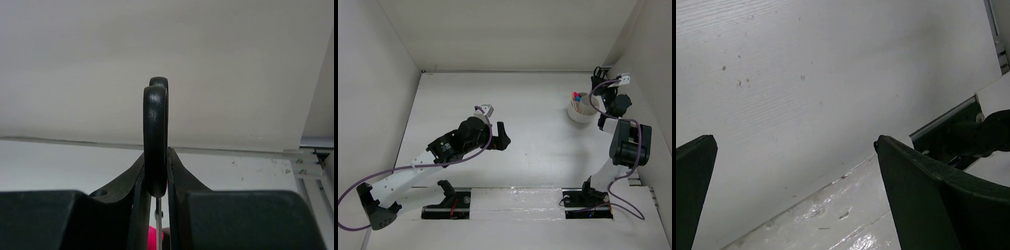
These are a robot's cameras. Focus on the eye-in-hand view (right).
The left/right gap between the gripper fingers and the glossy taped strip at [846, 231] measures 3in right.
